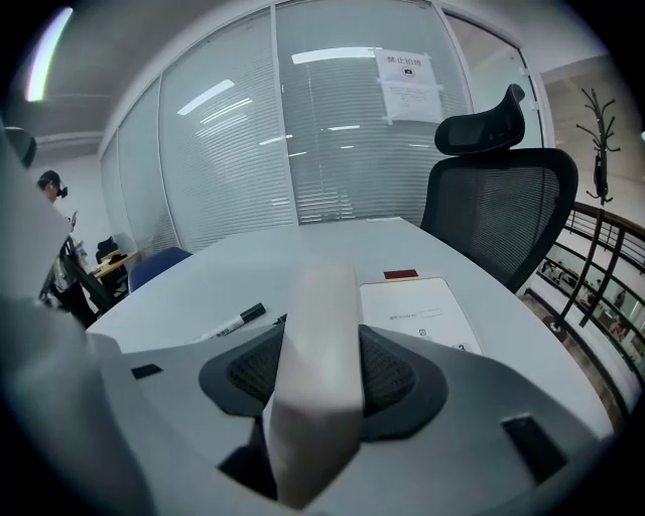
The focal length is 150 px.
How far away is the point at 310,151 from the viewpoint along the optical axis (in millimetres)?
681

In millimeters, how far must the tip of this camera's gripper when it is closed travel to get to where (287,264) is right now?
288

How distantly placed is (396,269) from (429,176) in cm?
47.8

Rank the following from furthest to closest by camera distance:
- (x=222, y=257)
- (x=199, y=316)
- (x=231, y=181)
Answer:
1. (x=231, y=181)
2. (x=222, y=257)
3. (x=199, y=316)

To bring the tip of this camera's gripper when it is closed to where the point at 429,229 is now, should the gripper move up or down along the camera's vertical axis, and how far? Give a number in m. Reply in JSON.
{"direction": "up", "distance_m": 0.150}

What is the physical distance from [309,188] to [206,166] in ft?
2.305

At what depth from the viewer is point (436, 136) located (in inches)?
14.06

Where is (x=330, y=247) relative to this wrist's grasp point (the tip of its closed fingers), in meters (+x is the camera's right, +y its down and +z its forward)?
(0.033, -0.074, 0.340)

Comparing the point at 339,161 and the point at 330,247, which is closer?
the point at 330,247

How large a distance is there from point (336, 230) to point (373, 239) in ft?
0.630

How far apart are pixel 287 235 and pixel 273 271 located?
1.066ft

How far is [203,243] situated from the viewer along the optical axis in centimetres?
100.0

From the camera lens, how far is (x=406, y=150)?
60.9 centimetres

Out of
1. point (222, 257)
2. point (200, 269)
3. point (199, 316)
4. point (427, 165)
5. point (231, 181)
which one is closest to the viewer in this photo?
point (199, 316)

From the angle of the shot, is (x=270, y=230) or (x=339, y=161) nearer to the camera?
(x=339, y=161)

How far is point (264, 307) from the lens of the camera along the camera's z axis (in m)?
0.239

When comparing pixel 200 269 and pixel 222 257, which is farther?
pixel 222 257

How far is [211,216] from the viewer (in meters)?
0.894

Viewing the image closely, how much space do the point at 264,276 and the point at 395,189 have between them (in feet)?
2.393

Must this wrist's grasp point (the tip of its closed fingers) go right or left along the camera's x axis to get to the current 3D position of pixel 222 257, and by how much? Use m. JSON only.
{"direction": "left", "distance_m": 0.355}

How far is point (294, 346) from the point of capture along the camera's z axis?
82 mm

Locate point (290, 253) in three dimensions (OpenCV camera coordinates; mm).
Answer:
(-91, -3, 449)

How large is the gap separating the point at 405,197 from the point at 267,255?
0.716m

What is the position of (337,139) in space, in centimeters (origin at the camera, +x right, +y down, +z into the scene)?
(7.7, -55.9, 64.0)

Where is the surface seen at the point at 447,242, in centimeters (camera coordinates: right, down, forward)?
(43.0, -4.1, 43.2)

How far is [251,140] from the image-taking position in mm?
674

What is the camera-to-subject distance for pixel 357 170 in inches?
27.22
